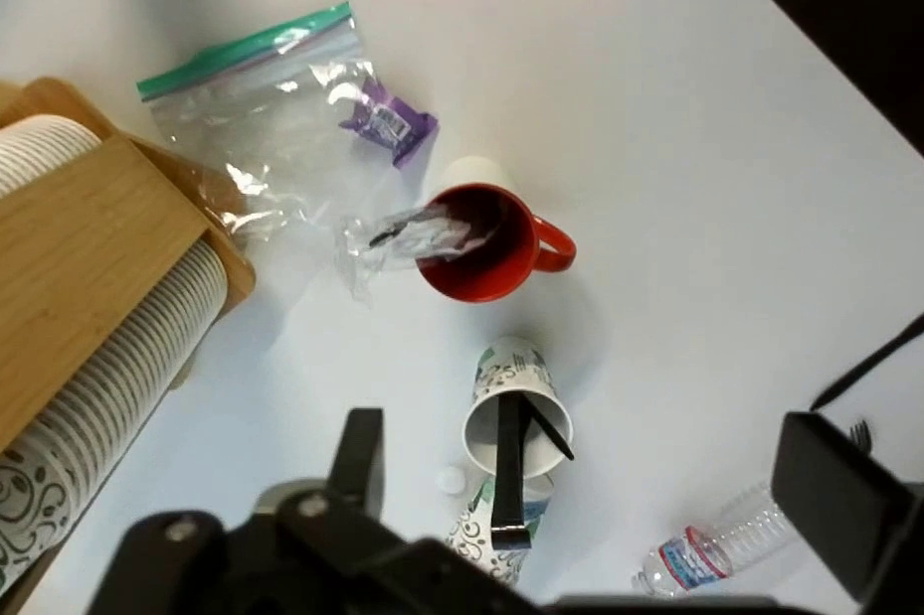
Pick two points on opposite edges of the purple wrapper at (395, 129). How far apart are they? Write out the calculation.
Actual span ≈ 5.8 cm
Edge pixels: (355, 104), (420, 145)
Span in the image = √((420 - 355)² + (145 - 104)²) = 77 px
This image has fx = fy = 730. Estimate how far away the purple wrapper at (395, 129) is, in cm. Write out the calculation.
Depth = focal length × actual span / span in the image = 730 × 5.8 / 77 = 55.0 cm
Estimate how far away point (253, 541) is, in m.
0.113
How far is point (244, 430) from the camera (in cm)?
72.8
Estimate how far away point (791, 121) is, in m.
0.566
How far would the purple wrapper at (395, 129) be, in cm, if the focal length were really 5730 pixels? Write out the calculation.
Depth = focal length × actual span / span in the image = 5730 × 5.8 / 77 = 431.6 cm
